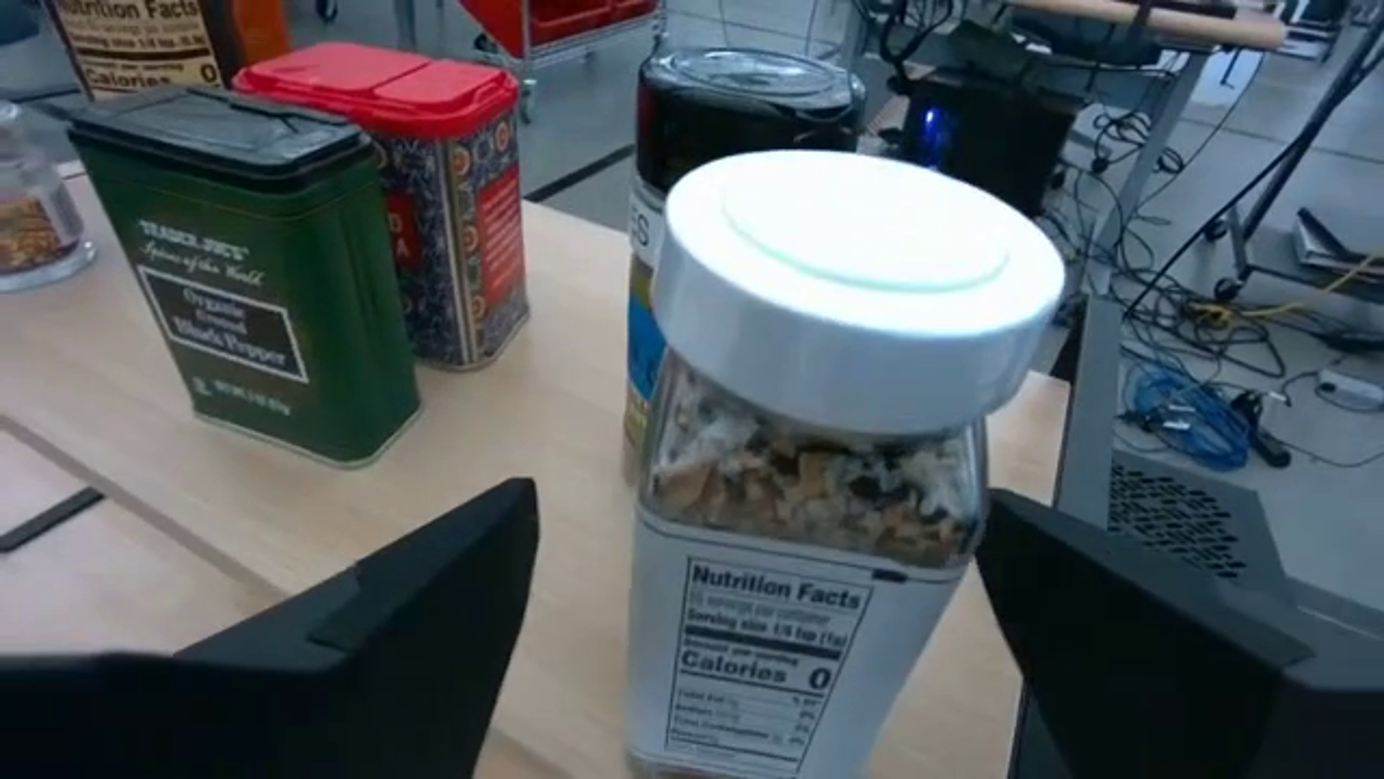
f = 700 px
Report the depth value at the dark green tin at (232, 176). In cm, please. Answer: It's about 14.0 cm away.
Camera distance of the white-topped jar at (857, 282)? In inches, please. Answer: 2.7 in.
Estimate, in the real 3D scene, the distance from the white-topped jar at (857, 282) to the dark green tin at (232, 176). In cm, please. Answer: About 13.5 cm, straight-line.
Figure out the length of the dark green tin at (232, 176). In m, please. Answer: It's about 0.096 m long.
